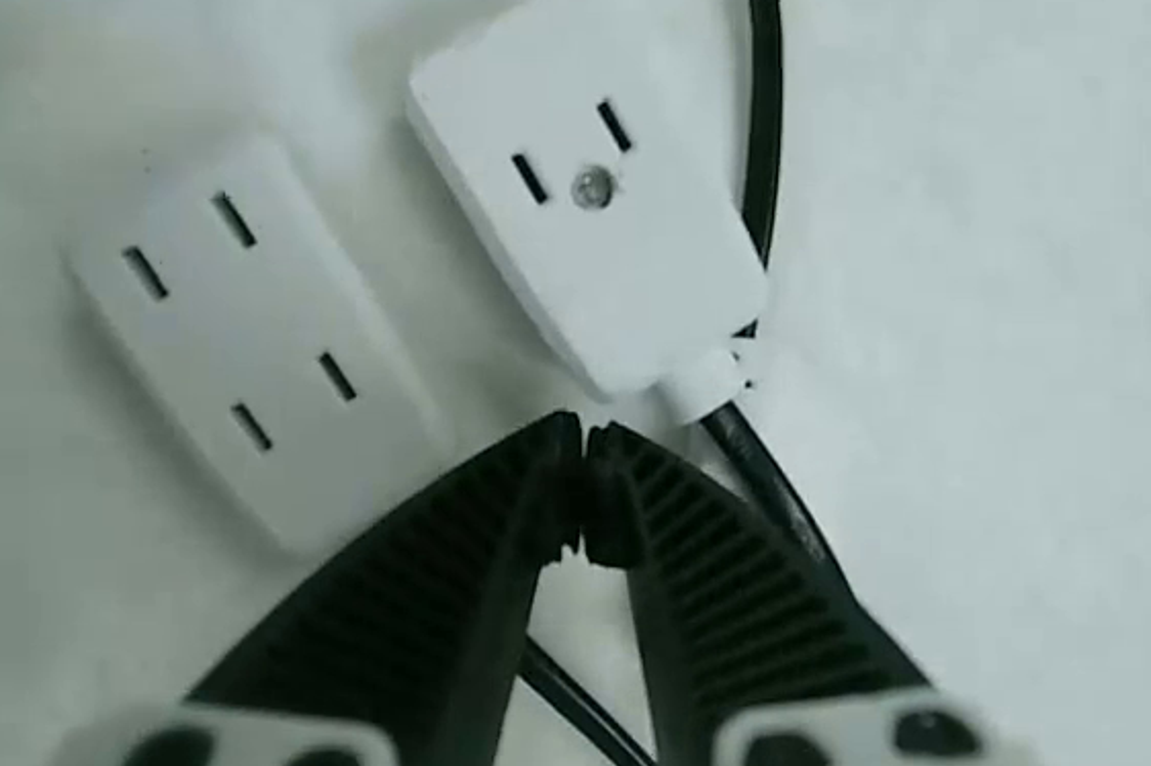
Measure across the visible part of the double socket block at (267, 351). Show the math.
Real span ≈ 3.2 cm
Endpoints: (167, 414), (369, 289)
Span in pixels = √((369 − 167)² + (414 − 289)²) = 238 px
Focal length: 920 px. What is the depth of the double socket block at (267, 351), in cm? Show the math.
Depth = focal length × real span / span in pixels = 920 × 3.2 / 238 = 12.4 cm
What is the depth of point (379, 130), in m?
0.140
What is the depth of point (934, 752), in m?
0.075
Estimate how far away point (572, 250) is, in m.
0.129
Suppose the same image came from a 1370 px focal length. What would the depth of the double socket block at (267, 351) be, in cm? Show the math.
Depth = focal length × real span / span in pixels = 1370 × 3.2 / 238 = 18.4 cm
